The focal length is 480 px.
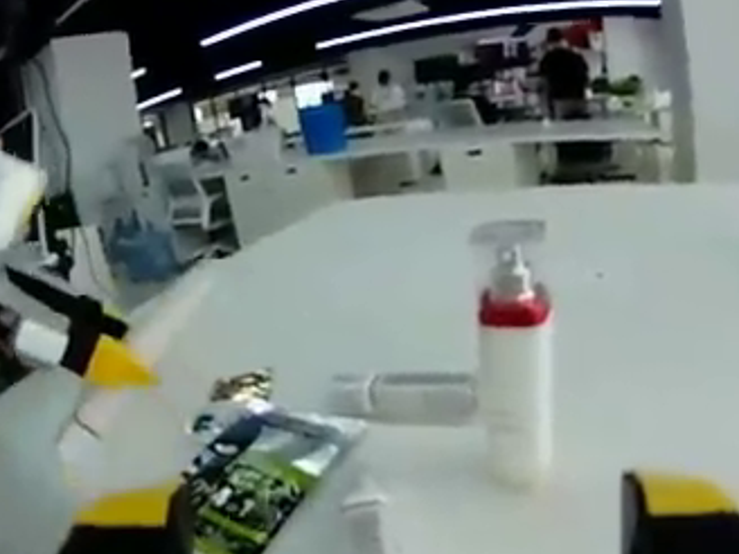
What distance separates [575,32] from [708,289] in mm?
5790

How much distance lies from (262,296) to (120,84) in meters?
4.91

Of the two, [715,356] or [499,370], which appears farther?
[715,356]

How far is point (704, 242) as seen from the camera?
585 mm

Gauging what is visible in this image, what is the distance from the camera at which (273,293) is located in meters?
0.71

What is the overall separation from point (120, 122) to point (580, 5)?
5.59 metres

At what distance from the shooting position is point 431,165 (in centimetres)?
531.3

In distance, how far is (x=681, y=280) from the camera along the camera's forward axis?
0.49 meters

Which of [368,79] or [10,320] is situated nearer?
[10,320]

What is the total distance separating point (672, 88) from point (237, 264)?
2743 millimetres

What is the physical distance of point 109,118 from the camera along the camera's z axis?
165.90 inches

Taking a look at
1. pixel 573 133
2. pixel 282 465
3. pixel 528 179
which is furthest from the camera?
pixel 528 179

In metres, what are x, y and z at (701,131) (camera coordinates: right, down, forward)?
(1.804, -0.804, 2.027)

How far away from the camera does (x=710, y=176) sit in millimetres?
2098

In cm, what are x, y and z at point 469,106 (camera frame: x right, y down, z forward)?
(76.3, -132.4, 344.0)

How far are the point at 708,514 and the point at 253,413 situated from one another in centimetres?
38.8

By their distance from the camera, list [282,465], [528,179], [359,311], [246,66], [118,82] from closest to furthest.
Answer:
[282,465], [359,311], [528,179], [118,82], [246,66]

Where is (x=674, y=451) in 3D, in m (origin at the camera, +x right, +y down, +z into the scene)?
(0.207, 0.121, 0.258)

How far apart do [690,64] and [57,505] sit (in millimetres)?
2875

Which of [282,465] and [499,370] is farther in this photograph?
[282,465]

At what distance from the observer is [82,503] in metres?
0.31

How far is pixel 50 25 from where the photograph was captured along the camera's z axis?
350.4 cm

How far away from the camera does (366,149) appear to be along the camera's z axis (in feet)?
9.36
